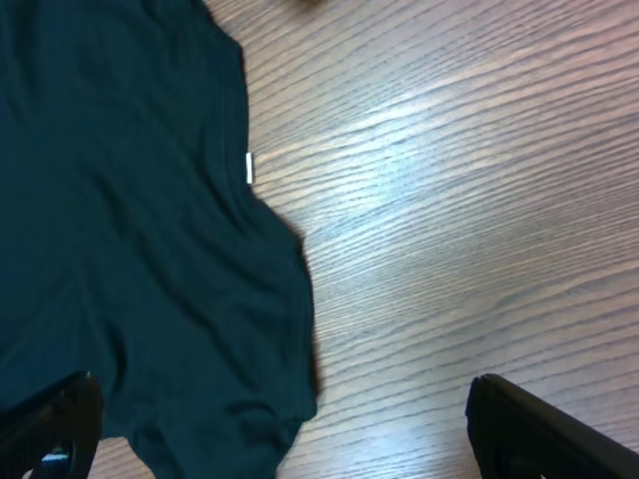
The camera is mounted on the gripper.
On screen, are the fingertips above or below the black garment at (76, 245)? Below
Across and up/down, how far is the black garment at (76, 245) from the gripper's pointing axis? 0.208 m left; 0.113 m down
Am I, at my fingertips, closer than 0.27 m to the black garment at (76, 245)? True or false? False
